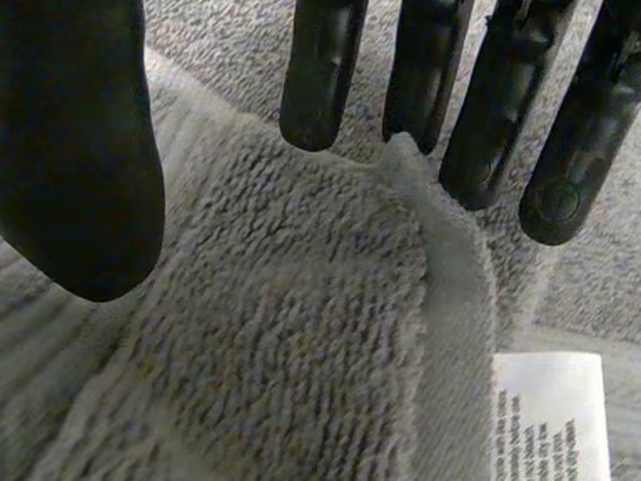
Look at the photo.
Operator: What's the spatial distance between the point at (373, 60) and the point at (605, 356) in mm? Leave out the unit.
Robot: 116
Operator: distance from camera to the point at (224, 4) in mm? Leave out the unit.
Robot: 210
Operator: Camera-wise, the point at (605, 356) or the point at (383, 52), which is closer?
Robot: point at (605, 356)
Operator: What's the spatial distance between the point at (224, 4) and the point at (383, 52) in mm? Leave out the unit.
Robot: 53
Operator: the camera and the point at (353, 134) more than 500 millimeters apart?
Robot: No
Operator: depth from camera for the point at (623, 296)
Measure in mm. Leave out the unit.
Robot: 199
Operator: Less than 400 millimeters between the lens and the point at (373, 60)?
Robot: Yes
Operator: How far do you reckon the point at (623, 296) is from the point at (353, 134) in mm? Leave out the unit.
Robot: 97
